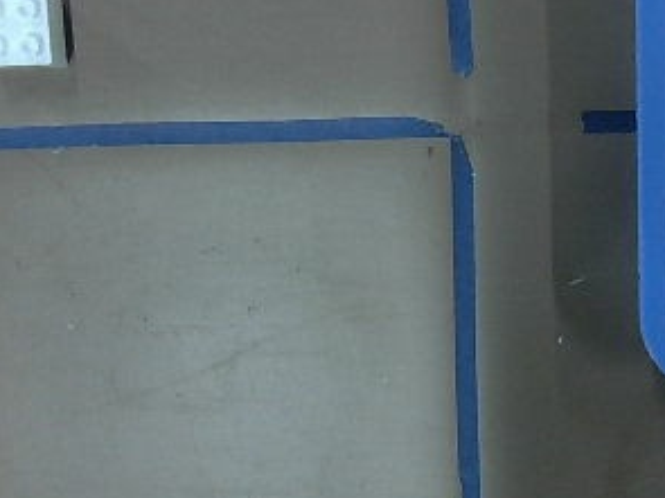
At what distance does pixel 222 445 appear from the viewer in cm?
51.3

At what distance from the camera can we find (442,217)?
1.594 ft

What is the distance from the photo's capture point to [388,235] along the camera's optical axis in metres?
0.490

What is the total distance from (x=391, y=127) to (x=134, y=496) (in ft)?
0.712

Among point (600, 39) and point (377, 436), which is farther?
point (377, 436)

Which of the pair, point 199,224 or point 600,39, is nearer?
point 600,39

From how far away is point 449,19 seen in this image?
47.3 centimetres

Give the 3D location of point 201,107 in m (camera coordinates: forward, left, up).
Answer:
(0.493, 0.059, 0.065)

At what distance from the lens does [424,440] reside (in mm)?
501

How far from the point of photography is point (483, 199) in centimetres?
48.2

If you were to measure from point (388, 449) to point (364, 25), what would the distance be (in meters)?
0.200

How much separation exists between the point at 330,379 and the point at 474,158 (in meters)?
0.125

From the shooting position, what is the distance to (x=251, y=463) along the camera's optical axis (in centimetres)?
51.2

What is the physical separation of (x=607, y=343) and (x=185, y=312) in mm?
200

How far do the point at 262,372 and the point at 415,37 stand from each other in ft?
0.570

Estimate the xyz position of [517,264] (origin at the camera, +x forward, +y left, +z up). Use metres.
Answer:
(0.484, -0.086, -0.007)

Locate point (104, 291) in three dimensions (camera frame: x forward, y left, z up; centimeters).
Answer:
(51.0, 10.6, -2.0)

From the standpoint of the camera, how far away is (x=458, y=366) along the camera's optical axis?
1.621 ft

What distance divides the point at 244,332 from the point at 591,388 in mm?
167

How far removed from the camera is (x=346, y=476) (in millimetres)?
508
